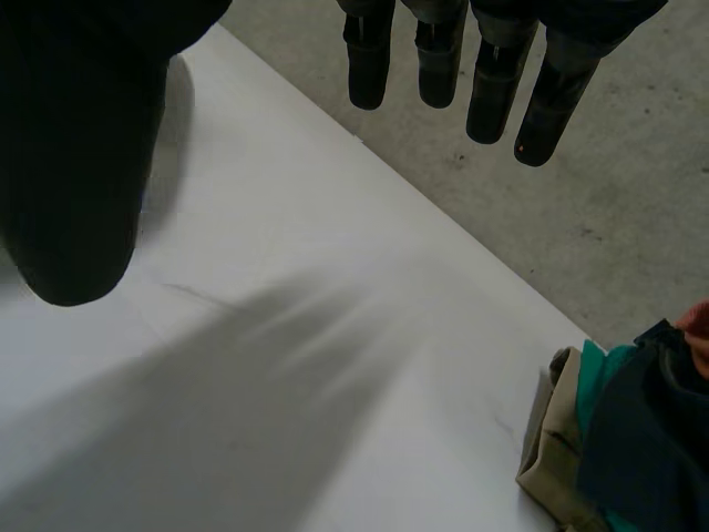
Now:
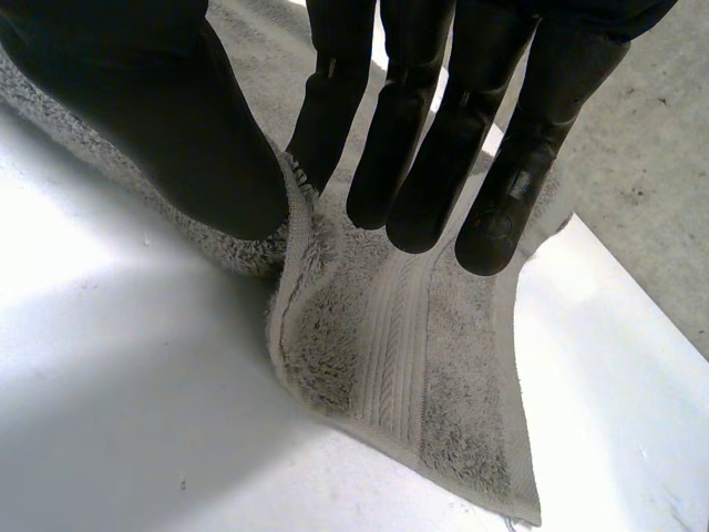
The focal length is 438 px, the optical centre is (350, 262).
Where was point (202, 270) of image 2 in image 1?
out of view
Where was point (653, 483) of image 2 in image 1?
[476, 397]
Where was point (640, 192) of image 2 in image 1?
[461, 156]
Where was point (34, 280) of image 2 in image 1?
out of view
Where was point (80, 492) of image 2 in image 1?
out of view
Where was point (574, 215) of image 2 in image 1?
[411, 187]
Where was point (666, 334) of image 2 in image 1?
[502, 277]
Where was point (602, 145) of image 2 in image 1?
[422, 120]
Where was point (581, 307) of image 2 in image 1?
[410, 260]
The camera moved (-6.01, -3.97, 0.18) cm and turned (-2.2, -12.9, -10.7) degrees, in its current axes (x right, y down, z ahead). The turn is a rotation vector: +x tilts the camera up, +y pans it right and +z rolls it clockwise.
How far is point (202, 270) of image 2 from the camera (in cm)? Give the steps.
Match in image 1: out of view, so can't triangulate
Depth ≈ 17.5 cm
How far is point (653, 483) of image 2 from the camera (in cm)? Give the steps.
Match in image 1: (476, 397)
Lens distortion: small
Corrected for the turn = (476, 397) rotated by (2.2, 12.9, 10.7) degrees = (560, 422)
Parallax in x = 560 - 653 = -93 px
Pixels from centre = 560 - 350 = 210 px
Depth = (focal length × move right - pixels from centre × move ahead) / parallax = (438 × (-6.01) - 210 × 0.18) / (-93) = (-2632.38 - 37.8) / (-93) = -2670.18 / (-93) = 28.7 cm
